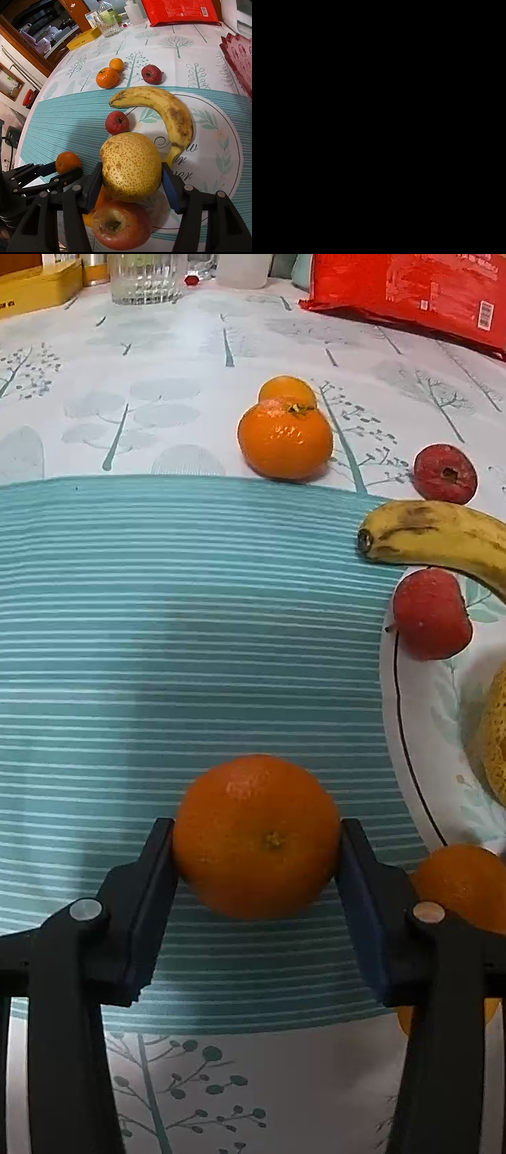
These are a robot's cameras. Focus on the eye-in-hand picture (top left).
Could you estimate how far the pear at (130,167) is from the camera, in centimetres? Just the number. 9
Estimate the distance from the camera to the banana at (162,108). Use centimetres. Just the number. 14
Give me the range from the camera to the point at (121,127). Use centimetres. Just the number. 16
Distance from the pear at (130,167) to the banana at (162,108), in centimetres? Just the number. 8
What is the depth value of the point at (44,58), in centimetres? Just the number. 88
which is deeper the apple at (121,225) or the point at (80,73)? point at (80,73)
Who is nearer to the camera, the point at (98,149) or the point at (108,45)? point at (98,149)
